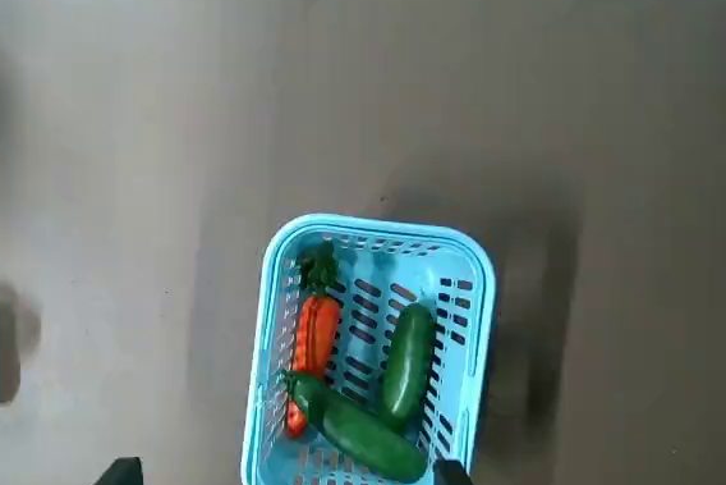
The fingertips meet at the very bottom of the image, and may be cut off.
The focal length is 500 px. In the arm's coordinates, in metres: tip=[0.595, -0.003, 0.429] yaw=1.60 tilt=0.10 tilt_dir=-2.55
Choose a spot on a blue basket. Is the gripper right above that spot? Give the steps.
Blue basket: at (362, 370)
Spot straight below the gripper: (331, 328)
Gap right in the picture: about 0.034 m
Gap up in the picture: about -0.054 m
Picture right, in the arm's axes = (cos(yaw), sin(yaw)) = (cos(1.60), sin(1.60)) = (-0.029, 1.000)
Picture up, in the arm's axes = (-sin(yaw), cos(yaw)) = (-1.000, -0.029)
Move = gap right * picture right + gap up * picture up = 0.034 * (-0.029, 1.000) + (-0.054) * (-1.000, -0.029) = (0.053, 0.036) m
Goal = tip + move = (0.595, -0.003) + (0.053, 0.036) = (0.648, 0.033) m
Distance to move = sqrt(0.053^2 + 0.036^2) = 0.064 m
Lined up (within 0.02 m)? 0.064 >= 0.02, so no
